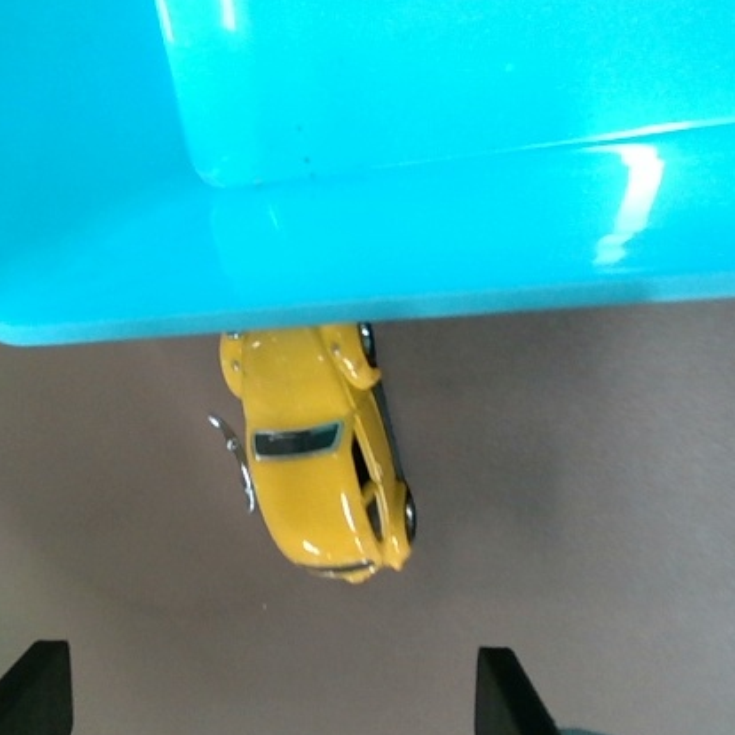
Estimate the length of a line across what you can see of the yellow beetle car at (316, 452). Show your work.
True size: about 5.0 cm
Endpoints: (244, 470), (390, 434)
Size in pixels = sqrt((390 - 244)^2 + (470 - 434)^2) = 150 px
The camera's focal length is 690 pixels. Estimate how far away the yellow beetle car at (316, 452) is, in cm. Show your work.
Depth = focal length * true size / size in pixels = 690 * 5.0 / 150 = 23.0 cm
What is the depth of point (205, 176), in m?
0.206
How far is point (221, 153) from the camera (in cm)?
20.4
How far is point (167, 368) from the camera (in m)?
0.248
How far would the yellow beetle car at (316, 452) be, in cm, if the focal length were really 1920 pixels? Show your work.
Depth = focal length * true size / size in pixels = 1920 * 5.0 / 150 = 64.0 cm
